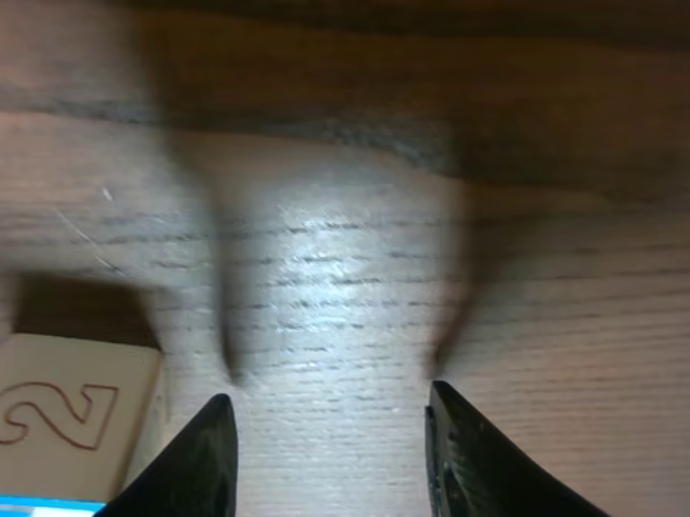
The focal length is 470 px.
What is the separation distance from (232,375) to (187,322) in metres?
0.018

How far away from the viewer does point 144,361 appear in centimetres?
8.9

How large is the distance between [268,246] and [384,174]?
2.3cm

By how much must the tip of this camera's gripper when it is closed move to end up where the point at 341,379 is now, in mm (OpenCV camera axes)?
(5, -8, 6)

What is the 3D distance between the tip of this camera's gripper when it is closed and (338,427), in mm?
19

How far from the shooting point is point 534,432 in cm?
11.7

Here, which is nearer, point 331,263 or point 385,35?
point 385,35

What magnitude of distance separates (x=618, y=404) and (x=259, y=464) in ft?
0.294

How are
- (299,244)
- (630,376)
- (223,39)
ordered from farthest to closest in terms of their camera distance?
(630,376) → (299,244) → (223,39)

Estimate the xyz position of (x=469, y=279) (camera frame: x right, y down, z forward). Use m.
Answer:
(0.022, 0.004, 0.084)

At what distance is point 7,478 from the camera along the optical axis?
68 millimetres

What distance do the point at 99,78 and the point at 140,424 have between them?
0.057m

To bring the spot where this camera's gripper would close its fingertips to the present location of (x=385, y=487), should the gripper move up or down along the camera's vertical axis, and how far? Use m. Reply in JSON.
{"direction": "down", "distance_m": 0.031}

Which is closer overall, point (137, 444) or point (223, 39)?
point (223, 39)

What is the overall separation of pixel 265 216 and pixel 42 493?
5.4 cm

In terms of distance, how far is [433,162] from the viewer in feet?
0.225

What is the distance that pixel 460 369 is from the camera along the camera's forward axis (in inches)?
3.93

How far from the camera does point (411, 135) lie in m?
0.066

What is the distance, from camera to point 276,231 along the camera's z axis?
2.96 inches

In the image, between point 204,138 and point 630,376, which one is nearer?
point 204,138

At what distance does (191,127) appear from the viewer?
6.3cm

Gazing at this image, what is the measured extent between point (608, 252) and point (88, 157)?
0.277ft

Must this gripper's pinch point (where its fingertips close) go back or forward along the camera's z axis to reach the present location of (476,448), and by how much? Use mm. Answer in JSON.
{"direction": "back", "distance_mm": 26}

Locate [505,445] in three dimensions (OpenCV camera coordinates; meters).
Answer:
(0.023, 0.027, 0.068)

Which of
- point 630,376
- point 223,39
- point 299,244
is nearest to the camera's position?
point 223,39

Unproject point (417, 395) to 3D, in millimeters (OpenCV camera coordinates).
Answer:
(16, 31, 105)

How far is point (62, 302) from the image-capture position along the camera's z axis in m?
0.083
